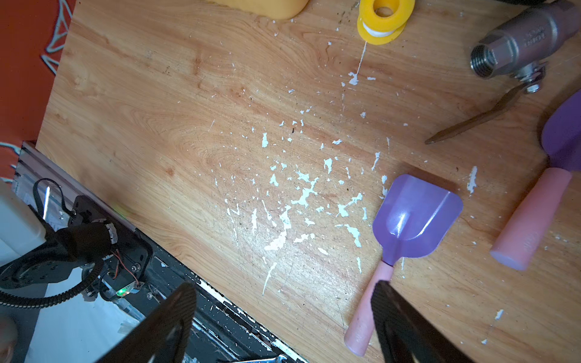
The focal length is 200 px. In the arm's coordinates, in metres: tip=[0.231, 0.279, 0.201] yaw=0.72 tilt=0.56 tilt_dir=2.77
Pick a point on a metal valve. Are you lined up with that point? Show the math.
Metal valve: at (518, 47)
Going straight down, the gripper lands at: (324, 221)
Error right in the picture ≈ 0.180 m
Error up in the picture ≈ 0.166 m
Picture right, in the arm's axes = (cos(yaw), sin(yaw)) = (cos(0.72), sin(0.72)) = (0.752, 0.659)
Picture up, in the arm's axes = (-sin(yaw), cos(yaw)) = (-0.659, 0.752)
Move = error right * picture right + error up * picture up = 0.180 * (0.752, 0.659) + 0.166 * (-0.659, 0.752) = (0.026, 0.243) m
New position = tip + move = (0.231, 0.279) + (0.026, 0.243) = (0.257, 0.522) m
Distance to move = sqrt(0.026^2 + 0.243^2) = 0.244 m
Lined up (within 0.02 m)? 0.244 >= 0.02, so no
